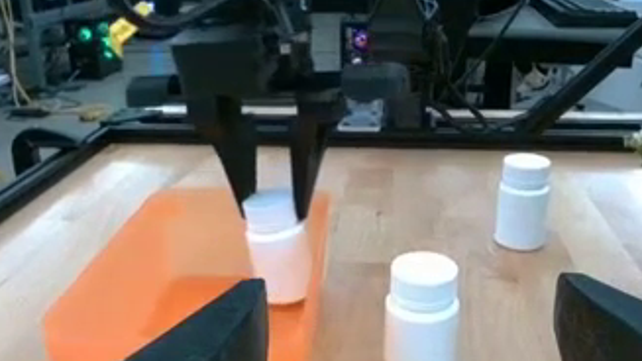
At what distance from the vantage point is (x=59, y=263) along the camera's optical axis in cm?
50.1

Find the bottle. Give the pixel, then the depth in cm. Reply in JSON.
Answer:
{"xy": [277, 259], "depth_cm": 40.2}

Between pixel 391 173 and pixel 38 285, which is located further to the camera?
pixel 391 173

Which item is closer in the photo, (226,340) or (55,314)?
(226,340)

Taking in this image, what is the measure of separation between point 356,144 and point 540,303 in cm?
36.3

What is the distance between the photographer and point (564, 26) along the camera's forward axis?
3.956ft

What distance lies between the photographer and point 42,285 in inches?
18.60

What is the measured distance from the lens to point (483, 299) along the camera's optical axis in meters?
0.433

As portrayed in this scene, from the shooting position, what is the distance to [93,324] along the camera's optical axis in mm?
348

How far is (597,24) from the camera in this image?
1178 millimetres

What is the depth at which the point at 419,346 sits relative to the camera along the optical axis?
1.092ft

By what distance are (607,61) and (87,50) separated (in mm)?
4553

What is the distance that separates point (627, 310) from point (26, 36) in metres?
4.625

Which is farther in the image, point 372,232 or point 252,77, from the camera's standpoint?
point 372,232

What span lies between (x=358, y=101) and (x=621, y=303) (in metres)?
0.293

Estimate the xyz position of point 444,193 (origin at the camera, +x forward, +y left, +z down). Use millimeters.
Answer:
(608, -119, 12)

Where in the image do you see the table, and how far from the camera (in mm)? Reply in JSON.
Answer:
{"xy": [580, 356], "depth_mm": 95}

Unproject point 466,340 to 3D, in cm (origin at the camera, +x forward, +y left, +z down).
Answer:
(39.0, -9.0, 9.9)

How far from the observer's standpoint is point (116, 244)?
38.7 centimetres
